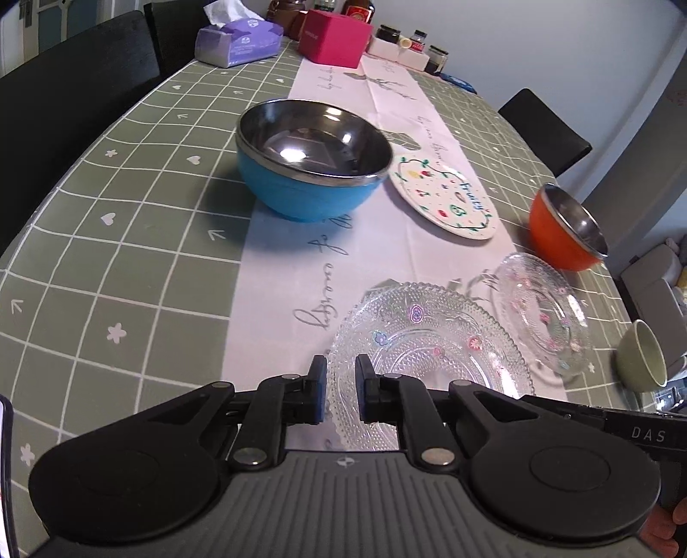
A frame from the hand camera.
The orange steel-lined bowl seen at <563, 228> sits 30cm from the camera.
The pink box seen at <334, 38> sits 53cm from the camera.
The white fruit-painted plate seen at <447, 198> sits 35cm from the camera.
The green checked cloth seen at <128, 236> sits 20cm from the camera.
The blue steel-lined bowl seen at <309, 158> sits 26cm from the camera.
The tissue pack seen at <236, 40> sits 41cm from the camera.
